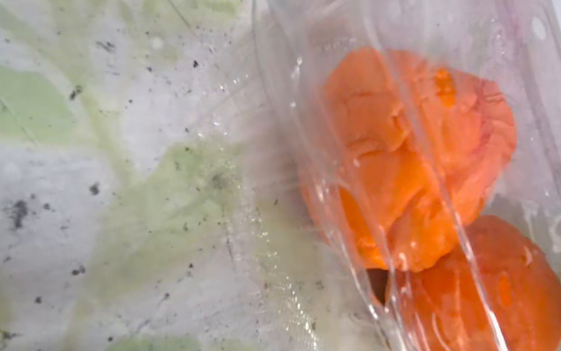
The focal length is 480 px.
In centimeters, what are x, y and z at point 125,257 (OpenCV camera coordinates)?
(-3.7, 1.9, 12.1)

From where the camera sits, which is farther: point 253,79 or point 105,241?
point 253,79

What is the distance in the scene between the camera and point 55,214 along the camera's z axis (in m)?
0.113

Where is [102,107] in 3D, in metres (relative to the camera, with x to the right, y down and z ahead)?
(-0.042, -0.015, 0.124)

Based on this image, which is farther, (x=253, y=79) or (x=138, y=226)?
(x=253, y=79)

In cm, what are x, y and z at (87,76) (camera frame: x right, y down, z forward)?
(-4.5, -2.2, 12.3)

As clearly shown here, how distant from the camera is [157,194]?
0.421 ft

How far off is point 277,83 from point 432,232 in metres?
0.067

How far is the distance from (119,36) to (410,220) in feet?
0.306

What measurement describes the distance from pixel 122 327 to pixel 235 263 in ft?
0.113

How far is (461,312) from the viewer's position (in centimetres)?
14.7

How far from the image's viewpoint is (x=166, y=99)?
135 millimetres

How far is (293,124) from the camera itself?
162mm

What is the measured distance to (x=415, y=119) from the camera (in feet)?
0.486

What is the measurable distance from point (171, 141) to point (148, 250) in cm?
2.8

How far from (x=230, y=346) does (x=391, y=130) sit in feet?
0.248

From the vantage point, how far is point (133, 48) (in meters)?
0.132

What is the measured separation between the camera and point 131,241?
12.2cm

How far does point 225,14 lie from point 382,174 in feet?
0.217

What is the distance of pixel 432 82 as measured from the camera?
0.506 ft

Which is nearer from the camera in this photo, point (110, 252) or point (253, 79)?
point (110, 252)
